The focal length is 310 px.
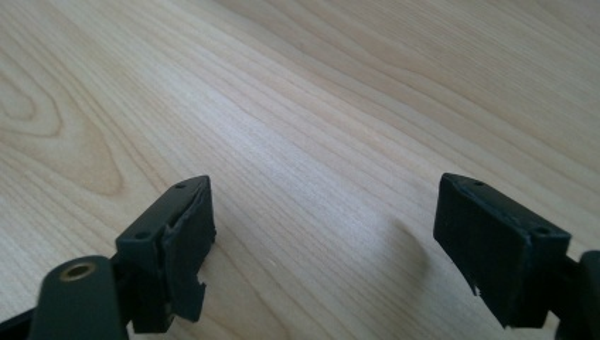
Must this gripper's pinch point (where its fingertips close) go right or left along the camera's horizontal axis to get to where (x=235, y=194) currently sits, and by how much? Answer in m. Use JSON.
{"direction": "left", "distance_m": 0.033}

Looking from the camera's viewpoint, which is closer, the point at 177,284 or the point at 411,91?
the point at 177,284

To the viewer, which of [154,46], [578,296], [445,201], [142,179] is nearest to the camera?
[578,296]

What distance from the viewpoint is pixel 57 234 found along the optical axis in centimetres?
10.4

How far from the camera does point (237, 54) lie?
144 millimetres

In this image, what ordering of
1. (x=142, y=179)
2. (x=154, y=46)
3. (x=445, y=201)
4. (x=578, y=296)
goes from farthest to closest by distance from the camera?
(x=154, y=46), (x=142, y=179), (x=445, y=201), (x=578, y=296)

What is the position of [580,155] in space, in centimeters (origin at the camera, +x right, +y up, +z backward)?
(12.6, 0.7, -13.7)

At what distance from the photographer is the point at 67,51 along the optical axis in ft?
0.448

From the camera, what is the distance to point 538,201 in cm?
12.5

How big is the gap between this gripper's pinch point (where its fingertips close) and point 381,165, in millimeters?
30

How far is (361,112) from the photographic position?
0.446 ft

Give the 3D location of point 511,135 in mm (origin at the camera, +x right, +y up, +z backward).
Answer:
(96, 16, -138)

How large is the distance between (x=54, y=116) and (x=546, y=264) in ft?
0.544

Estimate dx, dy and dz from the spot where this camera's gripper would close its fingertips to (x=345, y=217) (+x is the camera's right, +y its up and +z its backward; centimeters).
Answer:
(0.9, -0.9, -0.3)

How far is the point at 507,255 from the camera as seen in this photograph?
67 mm

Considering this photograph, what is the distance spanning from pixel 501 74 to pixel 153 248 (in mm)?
173

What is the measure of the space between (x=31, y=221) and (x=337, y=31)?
0.152 metres

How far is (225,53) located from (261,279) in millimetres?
103

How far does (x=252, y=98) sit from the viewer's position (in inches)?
5.28

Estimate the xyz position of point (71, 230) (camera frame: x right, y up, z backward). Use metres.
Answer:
(-0.078, -0.020, -0.105)

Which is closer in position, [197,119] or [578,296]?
[578,296]

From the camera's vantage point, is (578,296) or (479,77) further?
(479,77)

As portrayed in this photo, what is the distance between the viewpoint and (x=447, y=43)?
0.160 metres

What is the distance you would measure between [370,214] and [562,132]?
10.4cm

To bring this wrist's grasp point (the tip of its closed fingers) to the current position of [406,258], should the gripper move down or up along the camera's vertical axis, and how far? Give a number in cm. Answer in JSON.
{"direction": "down", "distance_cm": 2.3}

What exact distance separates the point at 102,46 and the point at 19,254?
9.3 centimetres

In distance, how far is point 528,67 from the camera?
0.158 metres
